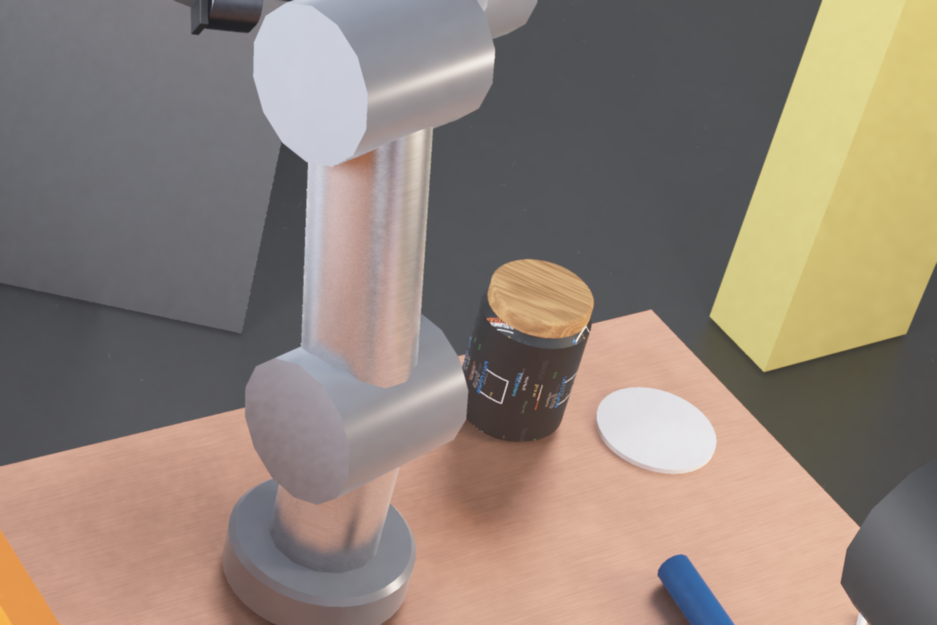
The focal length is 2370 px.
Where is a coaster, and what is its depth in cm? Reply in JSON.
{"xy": [655, 430], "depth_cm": 175.3}
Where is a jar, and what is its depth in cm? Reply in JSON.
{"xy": [526, 350], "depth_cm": 165.5}
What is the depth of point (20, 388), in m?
2.611
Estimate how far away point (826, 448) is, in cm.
284.4
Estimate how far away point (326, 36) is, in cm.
130.7
